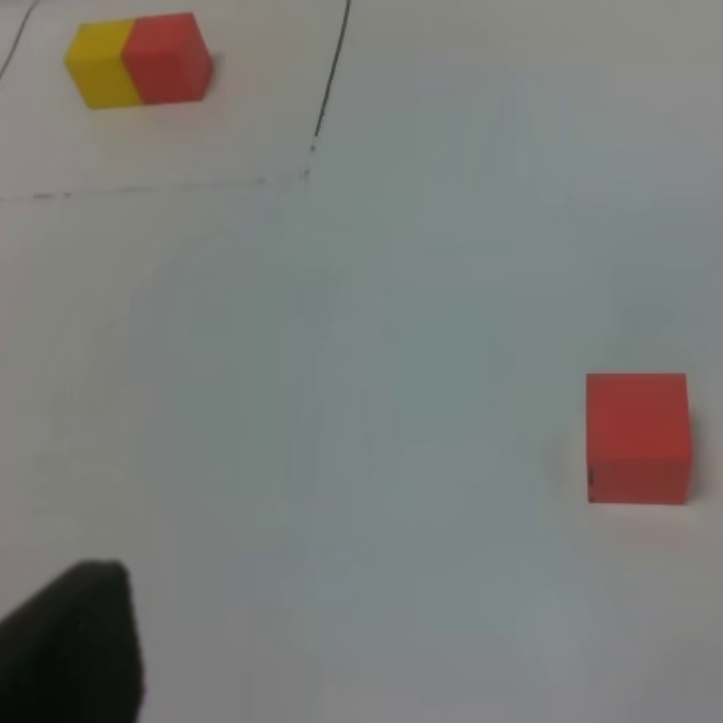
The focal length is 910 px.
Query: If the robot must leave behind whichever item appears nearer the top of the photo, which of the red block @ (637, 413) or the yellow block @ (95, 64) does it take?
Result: the red block
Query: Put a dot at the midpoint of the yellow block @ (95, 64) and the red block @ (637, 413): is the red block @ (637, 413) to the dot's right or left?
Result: right
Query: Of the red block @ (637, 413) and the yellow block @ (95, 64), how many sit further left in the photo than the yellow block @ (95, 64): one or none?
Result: none
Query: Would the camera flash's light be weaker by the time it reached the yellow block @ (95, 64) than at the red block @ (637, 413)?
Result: yes
